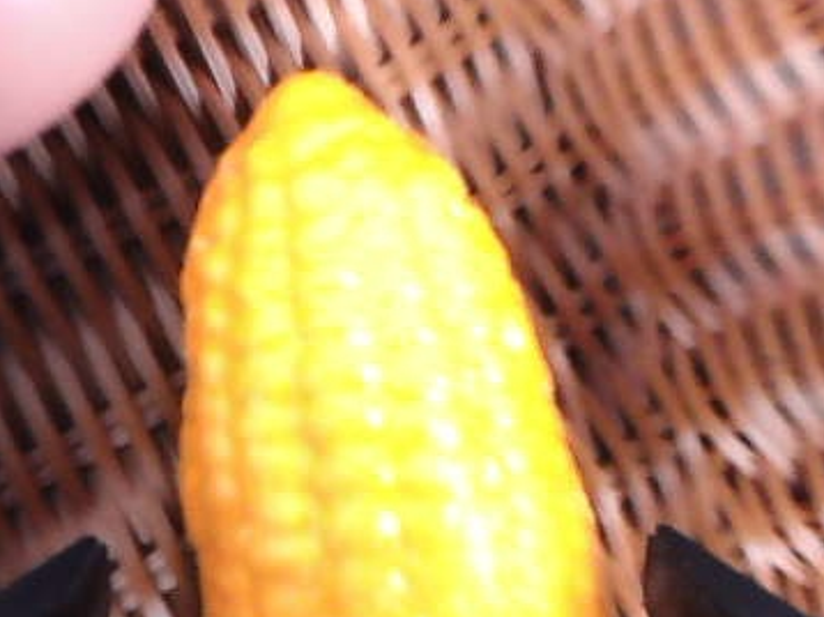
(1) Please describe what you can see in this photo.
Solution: A bright yellow ear of corn lies on brown woven wicker. Two dark gripper tips show at the bottom corners, and part of a smooth pink object is visible at the top left.
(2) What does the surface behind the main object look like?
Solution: It has a woven wicker texture made of brown strands.
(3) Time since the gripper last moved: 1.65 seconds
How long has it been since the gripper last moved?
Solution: It has been 1.65 seconds since the gripper last moved.
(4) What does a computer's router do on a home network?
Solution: A router passes data between the devices on a home network and the internet.
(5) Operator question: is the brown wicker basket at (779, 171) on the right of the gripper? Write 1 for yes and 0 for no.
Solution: 1
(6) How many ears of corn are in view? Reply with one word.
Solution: One
